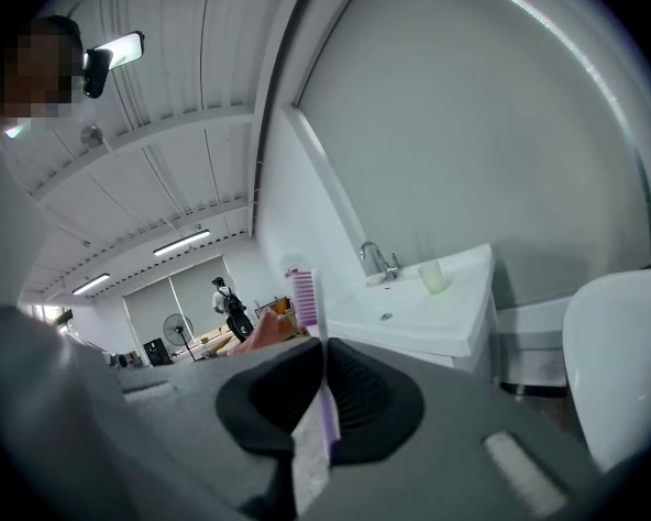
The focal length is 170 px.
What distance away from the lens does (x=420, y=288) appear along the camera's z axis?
2.217 feet

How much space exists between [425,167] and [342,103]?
763mm

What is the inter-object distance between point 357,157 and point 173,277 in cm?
552.3

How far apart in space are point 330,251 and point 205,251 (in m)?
4.43

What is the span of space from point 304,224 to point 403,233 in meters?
1.04

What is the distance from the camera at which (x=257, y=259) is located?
15.155ft

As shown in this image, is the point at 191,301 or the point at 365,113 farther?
the point at 191,301

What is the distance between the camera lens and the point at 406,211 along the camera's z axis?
0.88m

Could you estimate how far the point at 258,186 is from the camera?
2640 mm

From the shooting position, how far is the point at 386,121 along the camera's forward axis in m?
0.73

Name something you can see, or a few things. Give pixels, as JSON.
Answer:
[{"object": "toothbrush", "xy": [302, 292]}]

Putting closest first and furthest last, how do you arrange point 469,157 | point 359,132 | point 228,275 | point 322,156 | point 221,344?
point 469,157 → point 359,132 → point 322,156 → point 221,344 → point 228,275

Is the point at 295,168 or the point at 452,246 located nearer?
the point at 452,246

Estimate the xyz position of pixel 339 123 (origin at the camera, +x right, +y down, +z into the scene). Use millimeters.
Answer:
(99, -994, 997)

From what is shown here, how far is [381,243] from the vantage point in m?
1.12

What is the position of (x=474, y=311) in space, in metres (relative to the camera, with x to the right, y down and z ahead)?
(0.328, 0.115, 0.286)

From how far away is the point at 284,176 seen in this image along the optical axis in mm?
1678

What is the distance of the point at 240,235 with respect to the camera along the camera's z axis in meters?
4.57
